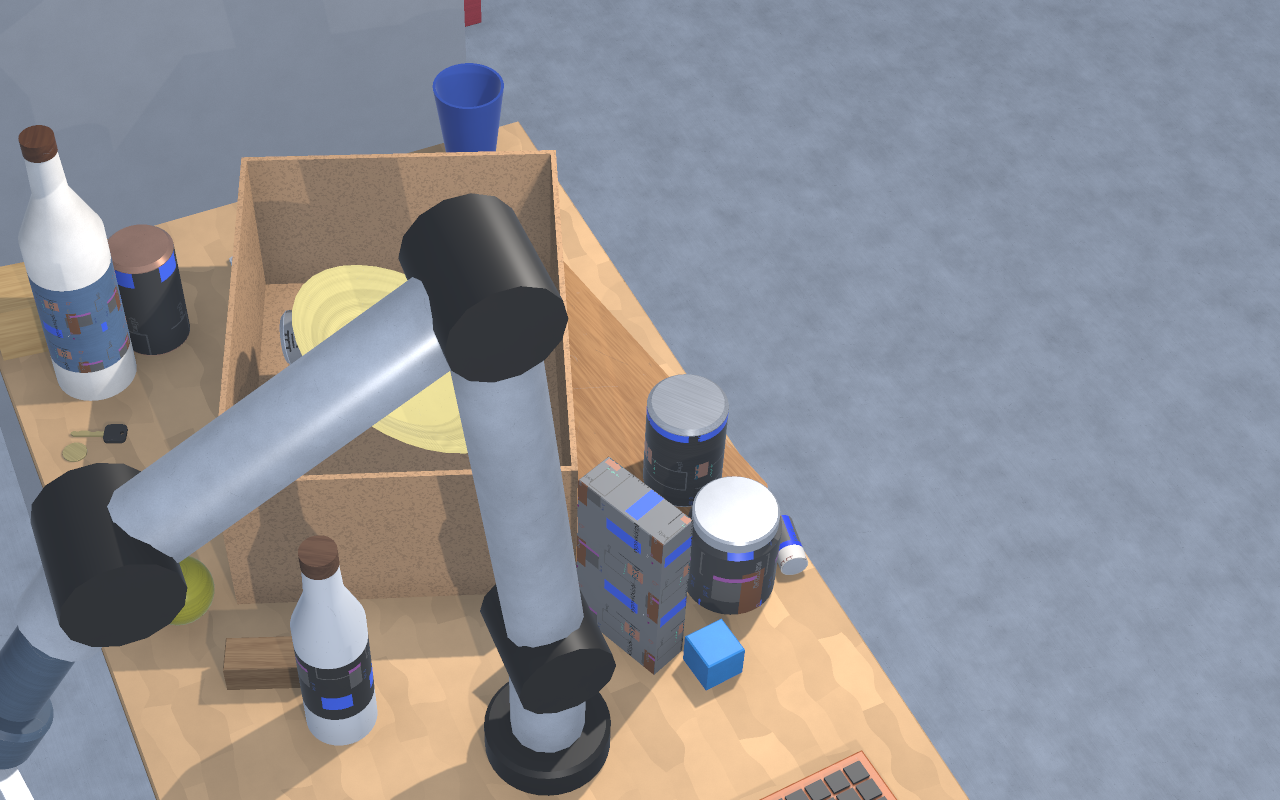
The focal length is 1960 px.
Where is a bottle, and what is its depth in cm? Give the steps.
Location: (72, 278)
Edge pixels: (27, 273), (109, 251)
Size in the image = sqrt((109 - 27)**2 + (273 - 251)**2) = 85 px
Real size ~ 7.5 cm
Depth = focal length * real size / size in the image = 1960 * 7.5 / 85 = 172.9 cm
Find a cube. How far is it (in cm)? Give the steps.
Location: (713, 654)
Edge pixels: (701, 628), (726, 679)
Size in the image = sqrt((726 - 701)**2 + (679 - 628)**2) = 57 px
Real size ~ 4.9 cm
Depth = focal length * real size / size in the image = 1960 * 4.9 / 57 = 168.5 cm
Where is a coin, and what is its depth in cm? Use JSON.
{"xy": [75, 452], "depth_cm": 183.7}
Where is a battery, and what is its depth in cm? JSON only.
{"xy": [791, 549], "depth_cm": 176.1}
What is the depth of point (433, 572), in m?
1.72
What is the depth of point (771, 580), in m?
1.73
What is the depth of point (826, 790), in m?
1.61
